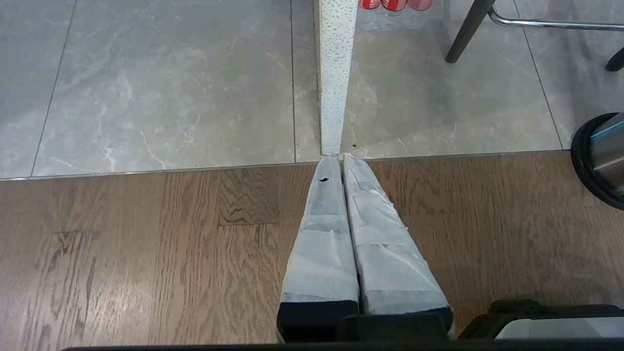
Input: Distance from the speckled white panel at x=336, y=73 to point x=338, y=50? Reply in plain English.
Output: Going straight from point x=338, y=50 to the speckled white panel at x=336, y=73 covers 4.5 centimetres.
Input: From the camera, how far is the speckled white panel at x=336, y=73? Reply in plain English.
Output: Measured from the camera, the speckled white panel at x=336, y=73 is 44.4 centimetres away.
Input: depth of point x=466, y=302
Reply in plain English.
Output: From where the picture was taken, point x=466, y=302 is about 62.1 centimetres away.
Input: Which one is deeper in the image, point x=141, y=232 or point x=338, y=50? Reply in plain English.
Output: Between point x=338, y=50 and point x=141, y=232, the one lying at greater depth is point x=141, y=232.
